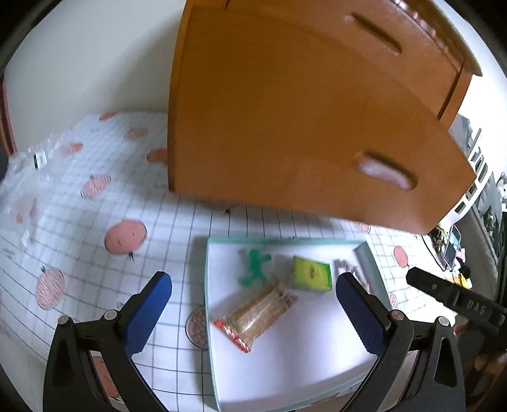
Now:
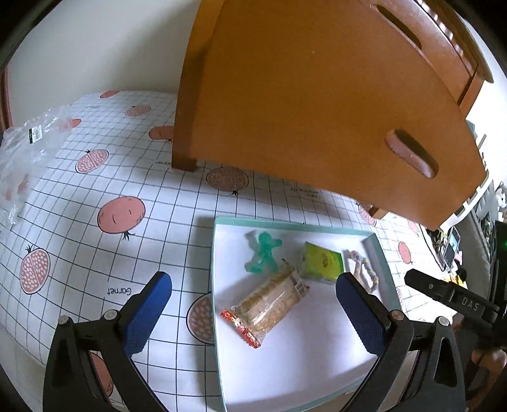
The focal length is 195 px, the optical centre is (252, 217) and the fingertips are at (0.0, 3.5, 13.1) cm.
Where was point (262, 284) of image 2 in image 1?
[251, 296]
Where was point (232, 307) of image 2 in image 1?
[224, 317]
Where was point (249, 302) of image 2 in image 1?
[239, 312]
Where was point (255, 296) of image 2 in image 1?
[244, 307]
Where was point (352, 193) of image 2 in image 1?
[328, 213]
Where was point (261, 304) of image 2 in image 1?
[249, 314]
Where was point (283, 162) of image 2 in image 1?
[263, 188]
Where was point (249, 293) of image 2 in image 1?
[240, 304]
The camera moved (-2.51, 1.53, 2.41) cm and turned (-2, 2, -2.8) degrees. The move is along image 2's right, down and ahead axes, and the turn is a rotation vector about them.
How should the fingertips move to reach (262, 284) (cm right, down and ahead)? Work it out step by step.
In image 1: (251, 296)
Lens distortion: small
Without the rotation = (251, 296) rotated by (2, -2, 2.8) degrees = (241, 288)
Disparity in x = 241 - 262 = -21 px
Pixels from centre = 241 - 252 = -11 px
Depth = (focal length * move right - pixels from centre * move ahead) / disparity = (195 * (-2.51) - (-11) * 2.41) / (-21) = (-489.45 - (-26.51)) / (-21) = -462.94 / (-21) = 22.0 cm
Right of the camera ≈ 1.1 cm
Down from the camera ≈ 7.9 cm
Offset = (right, down, depth) - fingertips = (1.1, 7.9, 22.0) - (0.0, 3.5, 13.1) = (1.1, 4.4, 8.9) cm
Between the fingers? no
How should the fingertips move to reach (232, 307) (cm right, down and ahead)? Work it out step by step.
In image 1: (224, 317)
Lens distortion: too large to triangulate
Estimated depth ≈ 18.4 cm
Right of the camera ≈ -2.1 cm
Down from the camera ≈ 9.2 cm
Offset = (right, down, depth) - fingertips = (-2.1, 9.2, 18.4) - (0.0, 3.5, 13.1) = (-2.1, 5.7, 5.3) cm
Between the fingers? no
